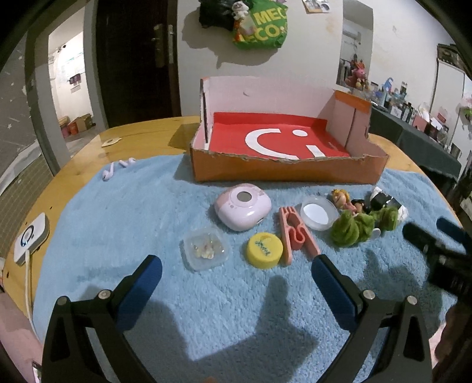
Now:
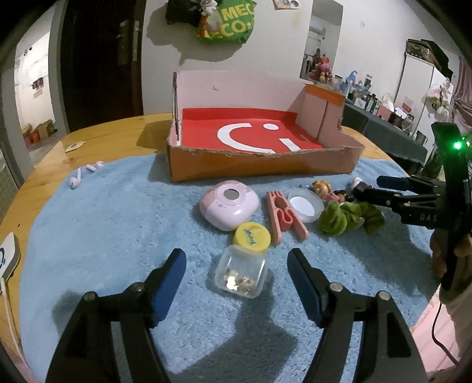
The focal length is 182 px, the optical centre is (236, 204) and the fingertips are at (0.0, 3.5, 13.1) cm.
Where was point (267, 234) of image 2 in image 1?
[279, 243]
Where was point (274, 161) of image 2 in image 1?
[294, 167]
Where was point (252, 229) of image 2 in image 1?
[264, 239]
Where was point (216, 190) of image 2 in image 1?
[230, 191]
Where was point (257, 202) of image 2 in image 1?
[269, 205]
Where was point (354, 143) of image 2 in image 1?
[379, 153]
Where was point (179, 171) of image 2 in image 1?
[201, 172]
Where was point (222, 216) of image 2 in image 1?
[232, 216]
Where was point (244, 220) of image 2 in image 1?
[254, 222]
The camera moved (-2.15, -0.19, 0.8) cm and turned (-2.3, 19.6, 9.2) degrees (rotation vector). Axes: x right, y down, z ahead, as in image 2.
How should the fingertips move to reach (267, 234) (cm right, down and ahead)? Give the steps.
Match in image 1: (279, 243)
Lens distortion: too large to triangulate
Estimated depth: about 13.6 cm
Right of the camera = (x - centre x) * depth / focal length = (267 - 236) * 13.6 / 182 = 2.3 cm
Down from the camera = (y - centre y) * depth / focal length = (234 - 204) * 13.6 / 182 = 2.2 cm
Offset = (right, down, depth) - fingertips = (2.3, 2.2, 13.6) - (0.0, 3.5, 13.1) = (2.3, -1.3, 0.5) cm
If I closed now, would that point be between the fingertips? maybe
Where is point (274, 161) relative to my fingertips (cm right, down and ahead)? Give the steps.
Match in image 1: (294, 167)
Lens distortion: too large to triangulate
Estimated depth: about 18.6 cm
Right of the camera: about 4.1 cm
Down from the camera: about -4.6 cm
Offset = (right, down, depth) - fingertips = (4.1, -4.6, 18.6) - (0.0, 3.5, 13.1) = (4.1, -8.1, 5.5) cm
If I closed now, would that point be between the fingertips? no
